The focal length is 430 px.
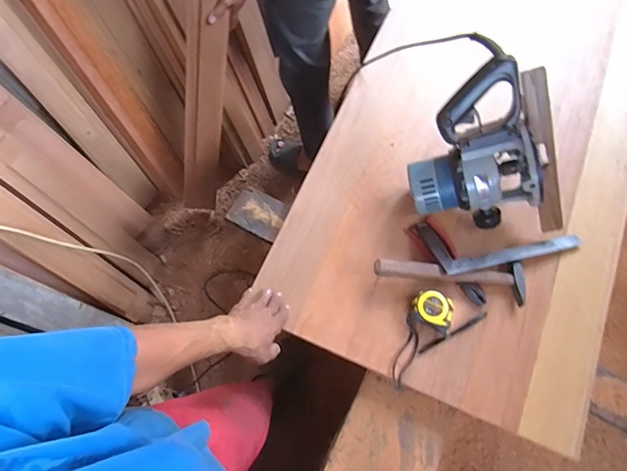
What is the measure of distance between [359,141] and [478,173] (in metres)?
0.27

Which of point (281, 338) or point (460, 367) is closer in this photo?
point (460, 367)

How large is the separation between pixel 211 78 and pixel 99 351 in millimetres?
980

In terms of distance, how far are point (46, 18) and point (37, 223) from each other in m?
0.53

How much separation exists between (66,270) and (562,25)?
1.43 meters

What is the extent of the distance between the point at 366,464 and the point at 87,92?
1248mm

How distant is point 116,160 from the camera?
1426 millimetres

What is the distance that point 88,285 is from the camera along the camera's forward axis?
1215mm

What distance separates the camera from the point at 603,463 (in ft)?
2.96

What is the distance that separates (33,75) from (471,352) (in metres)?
1.30

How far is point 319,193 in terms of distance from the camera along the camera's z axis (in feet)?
2.83

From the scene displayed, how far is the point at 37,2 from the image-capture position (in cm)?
106.6

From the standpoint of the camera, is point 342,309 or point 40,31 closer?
point 342,309

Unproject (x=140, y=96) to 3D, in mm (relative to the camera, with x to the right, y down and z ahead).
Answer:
(-552, -444, 1368)

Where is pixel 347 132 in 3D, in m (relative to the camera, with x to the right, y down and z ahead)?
(0.073, -0.219, 0.914)

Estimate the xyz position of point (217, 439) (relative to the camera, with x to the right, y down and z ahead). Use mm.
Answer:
(-147, 312, 644)

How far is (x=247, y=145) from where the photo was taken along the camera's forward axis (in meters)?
1.63

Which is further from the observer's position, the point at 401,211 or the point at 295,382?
the point at 295,382

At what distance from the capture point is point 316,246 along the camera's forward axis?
2.714 feet

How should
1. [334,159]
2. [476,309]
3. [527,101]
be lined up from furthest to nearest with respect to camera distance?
[334,159] > [476,309] > [527,101]

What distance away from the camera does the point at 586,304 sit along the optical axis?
786 millimetres

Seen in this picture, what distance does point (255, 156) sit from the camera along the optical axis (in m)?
1.65

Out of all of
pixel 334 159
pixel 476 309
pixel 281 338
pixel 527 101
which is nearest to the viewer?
pixel 527 101
